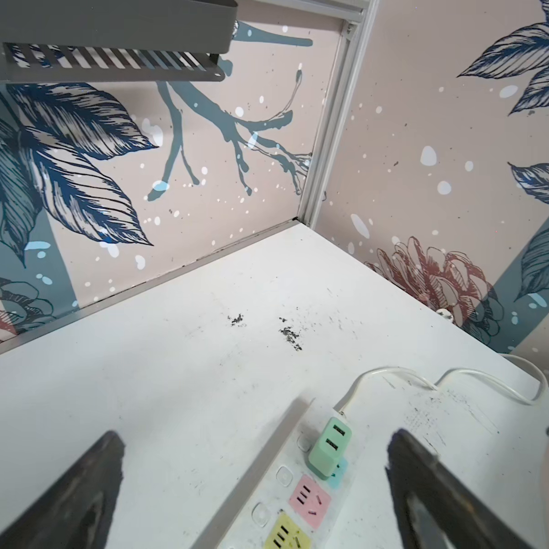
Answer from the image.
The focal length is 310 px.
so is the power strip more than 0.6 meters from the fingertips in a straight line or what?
Nope.
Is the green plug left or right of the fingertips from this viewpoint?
Right.
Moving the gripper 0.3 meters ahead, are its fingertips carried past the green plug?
Yep.
